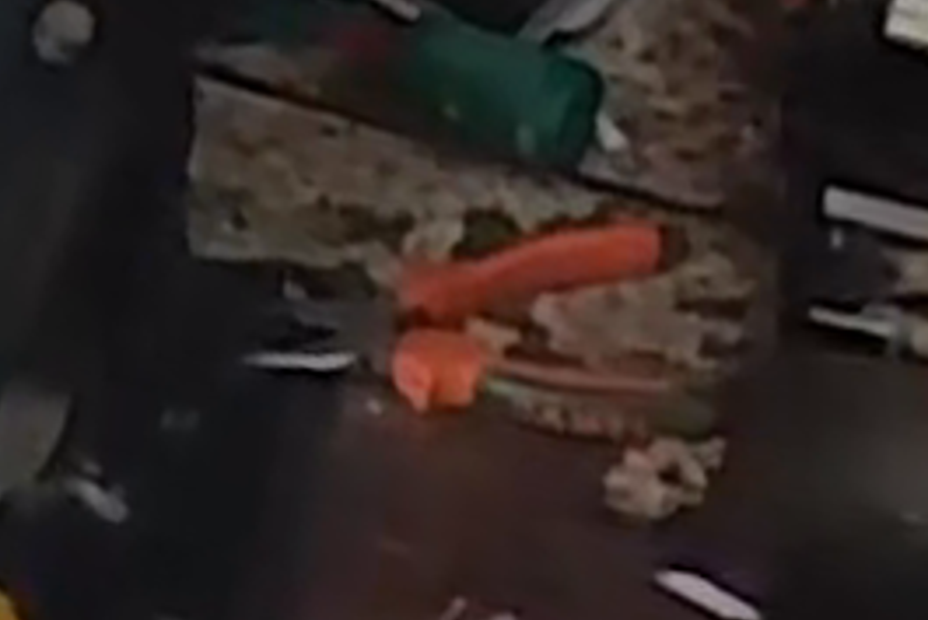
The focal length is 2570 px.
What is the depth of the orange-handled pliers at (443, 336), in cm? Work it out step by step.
Opposite edges: (246, 361), (670, 259)
True size across the line of sight ~ 15.0 cm
Apparent size = sqrt((670 - 246)**2 + (361 - 259)**2) = 436 px
Distance = focal length * true size / apparent size = 2570 * 15.0 / 436 = 88.4 cm
